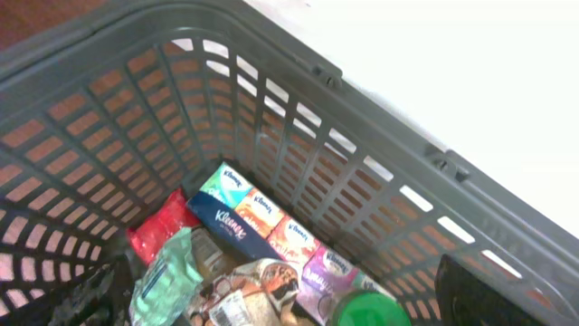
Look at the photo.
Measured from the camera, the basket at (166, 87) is two hundred ninety-eight millimetres away.
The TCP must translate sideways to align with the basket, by one hundred twenty-five millimetres to the left.
